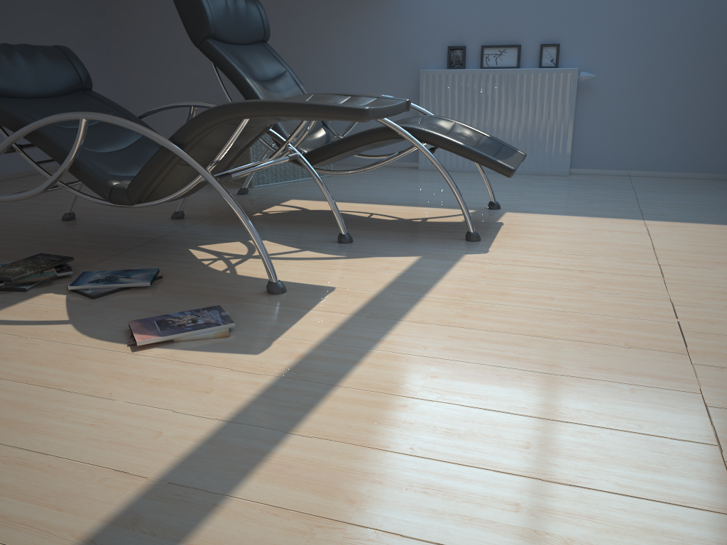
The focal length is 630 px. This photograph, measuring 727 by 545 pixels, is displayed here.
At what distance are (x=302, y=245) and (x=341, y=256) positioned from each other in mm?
269

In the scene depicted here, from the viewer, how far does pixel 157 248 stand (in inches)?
120

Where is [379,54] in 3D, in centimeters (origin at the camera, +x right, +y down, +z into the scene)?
(13, -180, 520)

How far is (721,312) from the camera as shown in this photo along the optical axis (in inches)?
85.9

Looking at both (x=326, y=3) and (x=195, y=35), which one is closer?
(x=195, y=35)

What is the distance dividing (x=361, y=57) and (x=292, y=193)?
161 cm

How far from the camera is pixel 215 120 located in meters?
2.34

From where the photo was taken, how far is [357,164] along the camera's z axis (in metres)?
5.54

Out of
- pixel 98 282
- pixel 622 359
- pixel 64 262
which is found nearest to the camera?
pixel 622 359

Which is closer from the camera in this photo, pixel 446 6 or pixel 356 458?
pixel 356 458

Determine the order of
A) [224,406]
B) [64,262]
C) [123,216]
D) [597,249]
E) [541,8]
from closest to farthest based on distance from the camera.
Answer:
1. [224,406]
2. [64,262]
3. [597,249]
4. [123,216]
5. [541,8]

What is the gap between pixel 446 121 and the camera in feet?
11.8

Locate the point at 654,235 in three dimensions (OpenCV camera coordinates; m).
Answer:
(1.46, -0.18, 3.16)

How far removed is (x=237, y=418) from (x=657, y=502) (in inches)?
37.5

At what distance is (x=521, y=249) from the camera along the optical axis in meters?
2.96

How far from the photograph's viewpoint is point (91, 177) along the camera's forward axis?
8.60 feet

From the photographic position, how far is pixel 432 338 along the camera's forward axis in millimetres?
2002

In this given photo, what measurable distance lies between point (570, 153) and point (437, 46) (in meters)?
1.35

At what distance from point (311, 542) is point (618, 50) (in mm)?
4520

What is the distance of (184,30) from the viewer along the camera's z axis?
5704 millimetres

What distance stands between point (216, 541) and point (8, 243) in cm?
260

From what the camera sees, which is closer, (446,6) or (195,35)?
(195,35)

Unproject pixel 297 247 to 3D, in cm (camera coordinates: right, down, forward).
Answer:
(-32, -12, 304)
